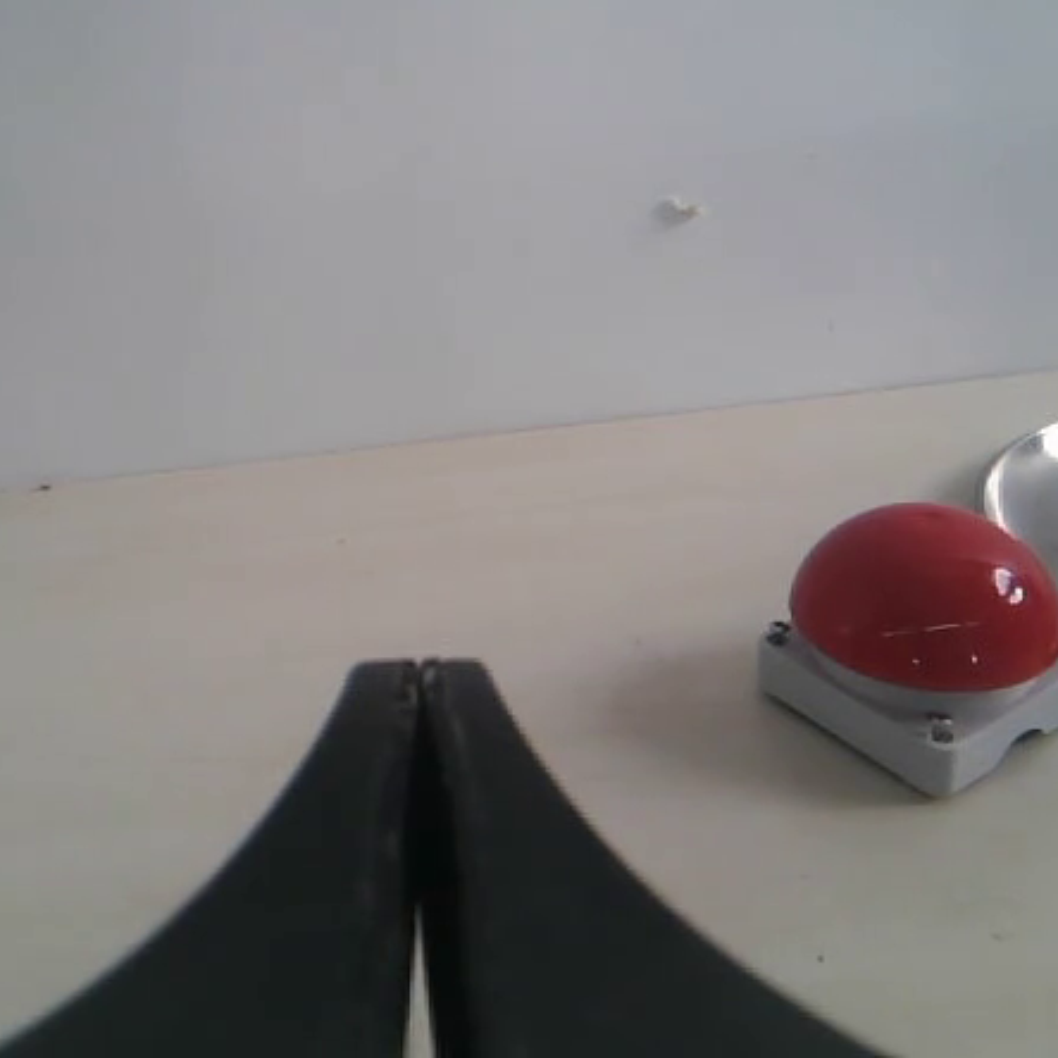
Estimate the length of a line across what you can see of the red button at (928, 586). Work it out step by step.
Real size ≈ 6.7 cm
Edges: (928, 503), (928, 687)
Size in the image = 687 − 503 = 184 px
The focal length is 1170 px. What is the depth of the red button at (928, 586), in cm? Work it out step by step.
Depth = focal length × real size ÷ size in the image = 1170 × 6.7 ÷ 184 = 42.6 cm
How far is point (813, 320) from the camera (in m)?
0.68
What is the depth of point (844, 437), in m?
0.66
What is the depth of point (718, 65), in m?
0.61
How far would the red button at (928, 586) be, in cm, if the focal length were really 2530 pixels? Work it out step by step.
Depth = focal length × real size ÷ size in the image = 2530 × 6.7 ÷ 184 = 92.1 cm
